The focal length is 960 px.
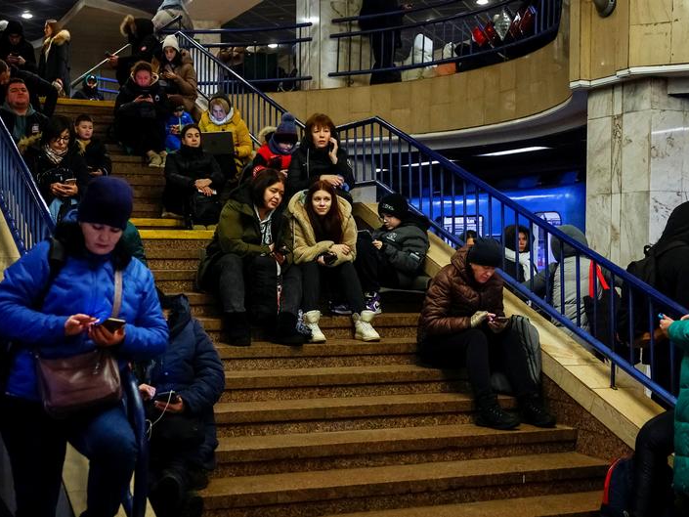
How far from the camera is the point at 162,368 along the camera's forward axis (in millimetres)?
4690

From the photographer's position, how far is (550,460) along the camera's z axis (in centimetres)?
549

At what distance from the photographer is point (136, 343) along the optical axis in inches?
139

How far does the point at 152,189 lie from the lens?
360 inches

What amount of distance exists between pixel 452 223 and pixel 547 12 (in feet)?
13.7

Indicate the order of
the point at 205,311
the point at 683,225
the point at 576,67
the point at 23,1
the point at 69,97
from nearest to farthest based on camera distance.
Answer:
1. the point at 683,225
2. the point at 205,311
3. the point at 576,67
4. the point at 69,97
5. the point at 23,1

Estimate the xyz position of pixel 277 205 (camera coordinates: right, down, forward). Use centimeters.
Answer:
(-47, -37, 668)

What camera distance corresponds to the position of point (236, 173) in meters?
9.23

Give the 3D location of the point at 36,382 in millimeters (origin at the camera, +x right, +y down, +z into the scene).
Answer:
(-1122, 452, 3507)

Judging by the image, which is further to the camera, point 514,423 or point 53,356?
point 514,423

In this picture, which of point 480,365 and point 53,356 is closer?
point 53,356

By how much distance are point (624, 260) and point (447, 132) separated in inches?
160

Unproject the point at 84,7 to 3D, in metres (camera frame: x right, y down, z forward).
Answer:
(-5.42, -5.24, 20.06)

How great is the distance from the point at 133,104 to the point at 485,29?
4958 mm

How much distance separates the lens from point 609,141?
29.2 ft

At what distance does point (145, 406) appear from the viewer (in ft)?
14.7

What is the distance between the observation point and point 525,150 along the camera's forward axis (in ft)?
43.4

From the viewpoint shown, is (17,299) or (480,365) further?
(480,365)

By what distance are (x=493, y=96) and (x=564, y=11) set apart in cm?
197

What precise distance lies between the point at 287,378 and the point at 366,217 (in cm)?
264

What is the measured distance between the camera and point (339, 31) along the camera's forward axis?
1450 centimetres

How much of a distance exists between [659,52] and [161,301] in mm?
5519

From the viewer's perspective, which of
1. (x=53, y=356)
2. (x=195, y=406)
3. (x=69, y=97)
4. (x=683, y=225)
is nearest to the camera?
(x=53, y=356)
